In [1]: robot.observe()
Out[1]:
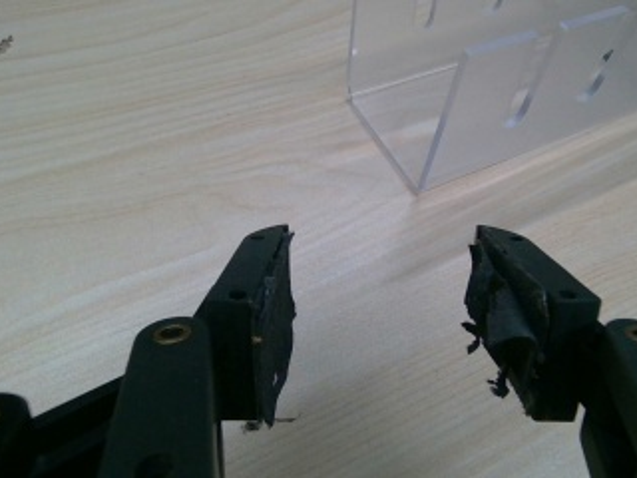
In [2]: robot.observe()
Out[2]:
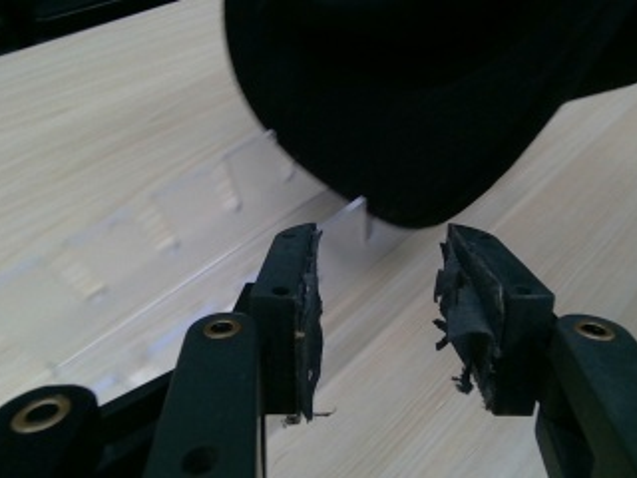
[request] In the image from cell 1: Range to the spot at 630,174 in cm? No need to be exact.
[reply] 19 cm
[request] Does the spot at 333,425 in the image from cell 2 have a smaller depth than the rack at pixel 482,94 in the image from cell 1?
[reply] No
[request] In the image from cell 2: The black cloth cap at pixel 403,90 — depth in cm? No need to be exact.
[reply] 17 cm
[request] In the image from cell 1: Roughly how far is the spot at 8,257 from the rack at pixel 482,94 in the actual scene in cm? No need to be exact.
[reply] 18 cm
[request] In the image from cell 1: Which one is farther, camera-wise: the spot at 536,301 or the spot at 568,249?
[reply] The spot at 568,249
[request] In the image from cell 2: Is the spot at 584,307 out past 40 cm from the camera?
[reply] No
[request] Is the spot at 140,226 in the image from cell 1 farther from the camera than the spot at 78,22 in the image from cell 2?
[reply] No
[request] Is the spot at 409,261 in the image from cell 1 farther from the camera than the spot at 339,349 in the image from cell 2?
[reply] No
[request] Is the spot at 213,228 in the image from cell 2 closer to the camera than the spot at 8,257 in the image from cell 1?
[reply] No
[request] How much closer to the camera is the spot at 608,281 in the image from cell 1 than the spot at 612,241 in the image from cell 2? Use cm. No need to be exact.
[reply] 10 cm
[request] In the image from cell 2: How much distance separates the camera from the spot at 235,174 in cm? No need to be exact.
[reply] 22 cm
